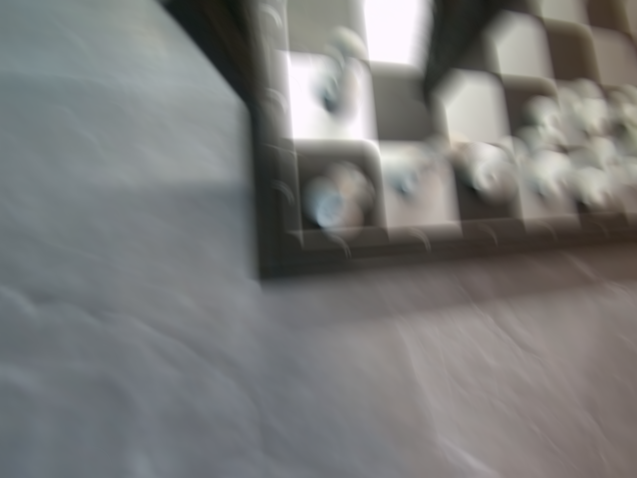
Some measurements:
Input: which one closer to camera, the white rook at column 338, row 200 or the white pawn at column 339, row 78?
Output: The white rook
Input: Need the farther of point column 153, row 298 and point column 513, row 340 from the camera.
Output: Point column 513, row 340
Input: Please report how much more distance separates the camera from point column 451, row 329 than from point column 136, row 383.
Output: Roughly 22 millimeters
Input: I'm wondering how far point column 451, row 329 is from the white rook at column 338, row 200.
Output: Roughly 94 millimeters
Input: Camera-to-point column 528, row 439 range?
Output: Roughly 128 millimeters
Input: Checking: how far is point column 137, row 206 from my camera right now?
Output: Roughly 116 millimeters
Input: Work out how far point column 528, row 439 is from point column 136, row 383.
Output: Roughly 185 millimeters
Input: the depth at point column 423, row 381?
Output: Roughly 123 millimeters
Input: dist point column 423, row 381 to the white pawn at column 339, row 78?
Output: Roughly 130 millimeters
